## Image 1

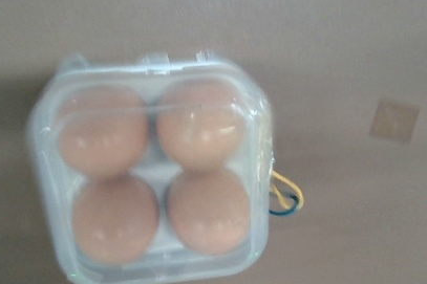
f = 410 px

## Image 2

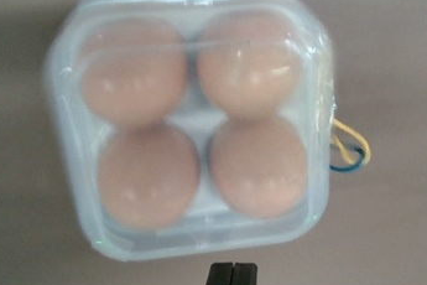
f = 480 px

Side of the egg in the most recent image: left.
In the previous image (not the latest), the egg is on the left.
